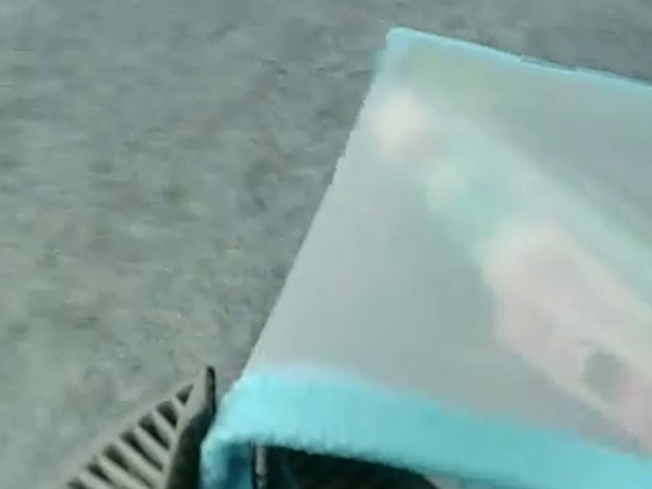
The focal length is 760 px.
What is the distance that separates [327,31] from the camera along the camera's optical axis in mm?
257

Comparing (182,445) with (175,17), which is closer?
(182,445)

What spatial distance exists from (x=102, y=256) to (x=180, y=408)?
0.115 meters

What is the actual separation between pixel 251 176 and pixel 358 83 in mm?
47

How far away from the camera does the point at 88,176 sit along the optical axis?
0.762 ft

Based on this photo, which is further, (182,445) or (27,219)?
(27,219)

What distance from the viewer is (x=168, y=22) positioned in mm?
261

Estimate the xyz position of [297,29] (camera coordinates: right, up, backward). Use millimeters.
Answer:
(-10, 72, -257)

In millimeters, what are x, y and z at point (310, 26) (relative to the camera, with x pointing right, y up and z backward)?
(-5, 73, -258)

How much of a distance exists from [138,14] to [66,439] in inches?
5.75

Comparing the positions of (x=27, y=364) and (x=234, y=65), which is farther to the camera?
(x=234, y=65)

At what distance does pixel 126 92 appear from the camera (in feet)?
0.811

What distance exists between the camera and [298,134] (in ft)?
0.780

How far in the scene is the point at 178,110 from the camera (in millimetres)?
243

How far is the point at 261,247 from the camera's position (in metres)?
0.219

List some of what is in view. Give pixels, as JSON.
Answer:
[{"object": "pouch", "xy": [559, 285]}]

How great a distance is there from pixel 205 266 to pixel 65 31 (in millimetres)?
105

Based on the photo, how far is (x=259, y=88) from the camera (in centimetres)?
24.7
